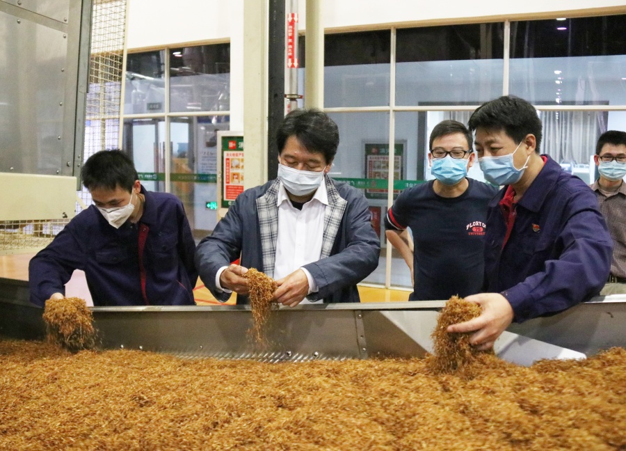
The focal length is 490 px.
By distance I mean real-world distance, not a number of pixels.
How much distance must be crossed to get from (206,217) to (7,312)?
23.1 feet

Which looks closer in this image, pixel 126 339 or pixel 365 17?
pixel 126 339

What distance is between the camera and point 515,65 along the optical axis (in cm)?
669

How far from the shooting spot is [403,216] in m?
3.03

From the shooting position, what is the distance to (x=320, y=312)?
6.09ft

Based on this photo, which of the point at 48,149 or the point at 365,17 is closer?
the point at 48,149

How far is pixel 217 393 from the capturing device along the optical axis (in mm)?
1541

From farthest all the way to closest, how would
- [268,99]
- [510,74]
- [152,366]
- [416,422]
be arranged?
[510,74] > [268,99] > [152,366] > [416,422]

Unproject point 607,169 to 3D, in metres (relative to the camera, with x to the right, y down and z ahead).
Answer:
(2.07, -0.39, 3.45)

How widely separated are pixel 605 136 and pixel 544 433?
3.13m

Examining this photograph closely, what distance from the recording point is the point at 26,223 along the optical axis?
2590 mm

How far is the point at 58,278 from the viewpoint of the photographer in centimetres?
231

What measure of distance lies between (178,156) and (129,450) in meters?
8.43

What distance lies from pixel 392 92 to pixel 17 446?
6.64m

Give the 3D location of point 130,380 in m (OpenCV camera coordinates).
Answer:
(-0.63, 0.54, 1.70)

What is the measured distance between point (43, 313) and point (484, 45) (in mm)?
6417

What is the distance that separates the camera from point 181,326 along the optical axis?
2029 millimetres

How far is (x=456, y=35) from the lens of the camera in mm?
6773

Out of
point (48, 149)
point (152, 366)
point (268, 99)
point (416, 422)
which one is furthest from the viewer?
point (268, 99)

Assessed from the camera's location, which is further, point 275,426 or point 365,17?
point 365,17

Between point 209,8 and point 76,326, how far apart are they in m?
6.83

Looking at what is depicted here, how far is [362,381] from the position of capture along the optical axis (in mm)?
1571

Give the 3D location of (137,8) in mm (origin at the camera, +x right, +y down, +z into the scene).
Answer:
(-2970, -3676, 8297)
